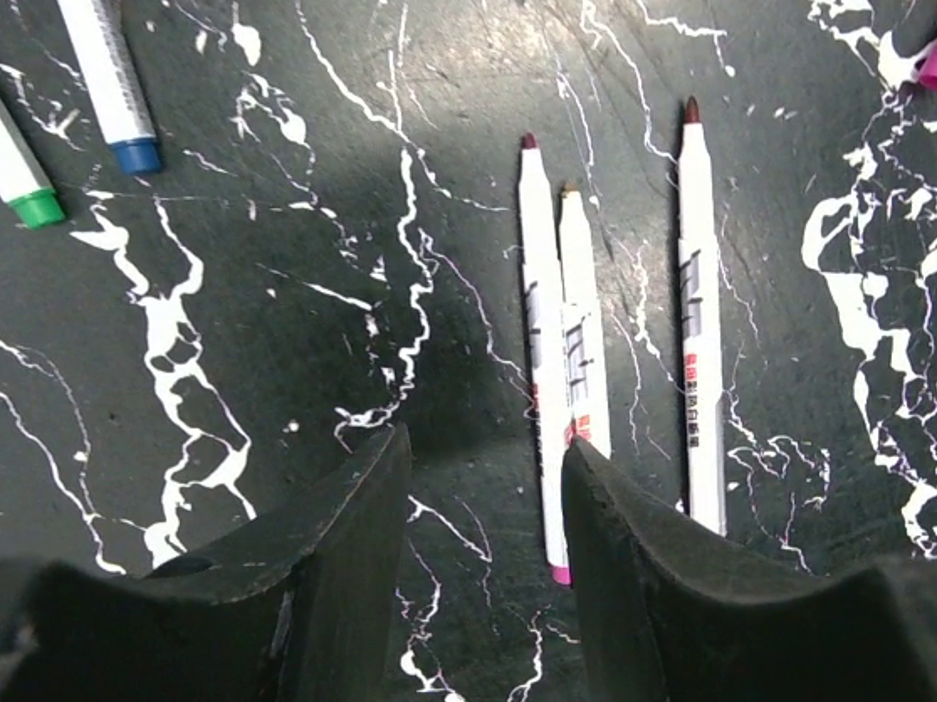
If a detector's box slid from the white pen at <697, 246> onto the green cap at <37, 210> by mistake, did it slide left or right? left
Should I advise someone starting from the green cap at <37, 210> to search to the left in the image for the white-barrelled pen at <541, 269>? no
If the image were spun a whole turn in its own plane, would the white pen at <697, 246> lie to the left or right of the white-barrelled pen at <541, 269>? right
